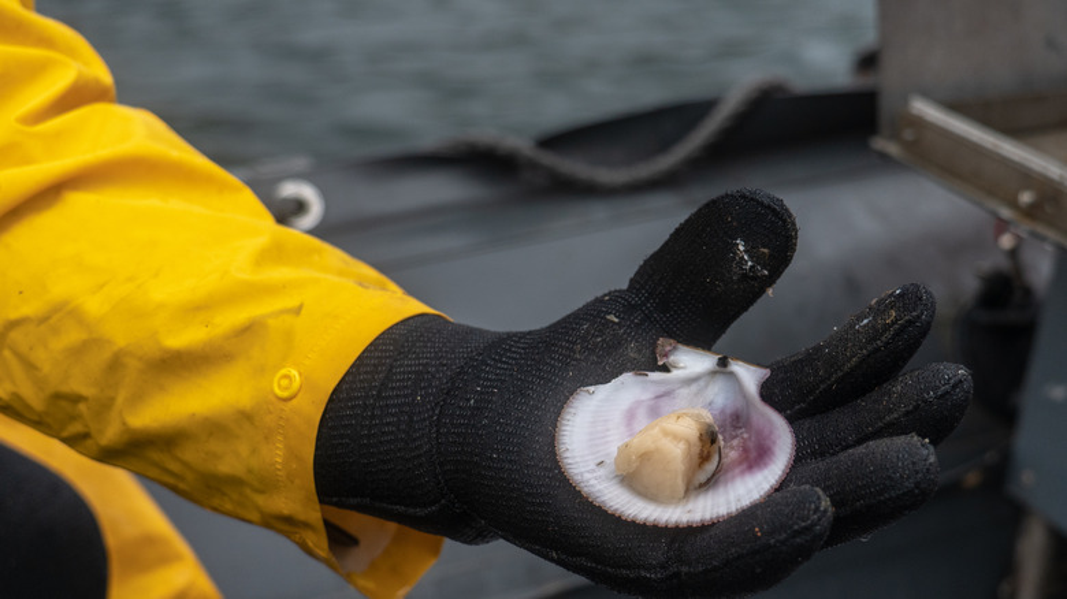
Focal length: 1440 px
- the glove cuff length estimate: 7.5 cm
- the scallop shell at (662, 397) width across: 8.7 cm
- the scallop shell at (662, 397) distance from the glove cuff at (397, 428): 10.3 cm
- the glove cuff depth estimate: 52.9 cm
